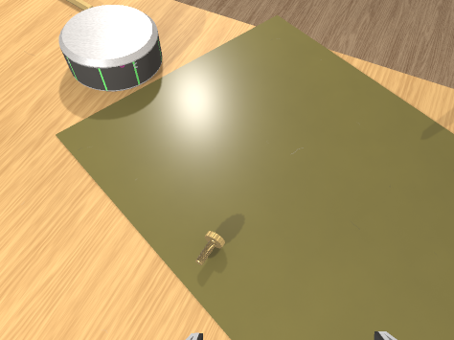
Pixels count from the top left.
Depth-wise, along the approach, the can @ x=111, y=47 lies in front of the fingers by 199mm.
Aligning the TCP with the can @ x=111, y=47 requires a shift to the left.
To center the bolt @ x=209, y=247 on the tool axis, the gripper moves 44mm left and 7mm up.
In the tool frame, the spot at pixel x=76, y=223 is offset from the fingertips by 142mm left, 21mm up and 140mm forward.
